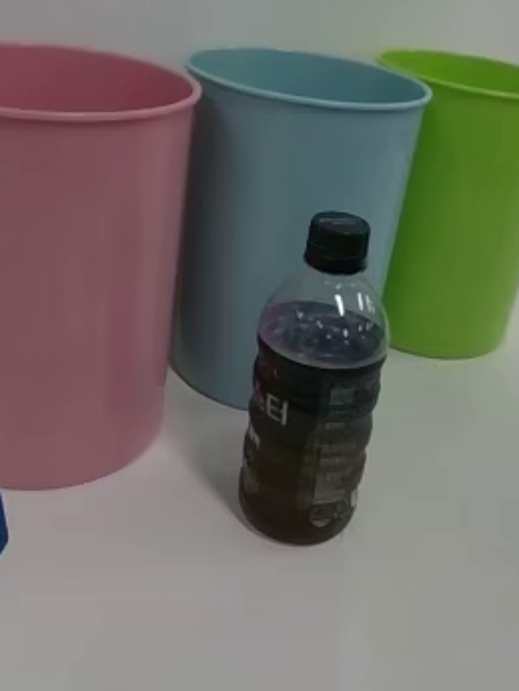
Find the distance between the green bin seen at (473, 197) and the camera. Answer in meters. 0.578 meters
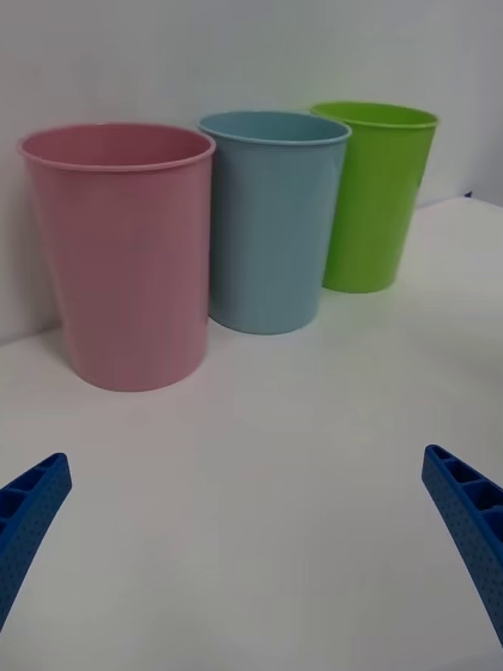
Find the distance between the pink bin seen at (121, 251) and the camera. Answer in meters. 0.385 meters
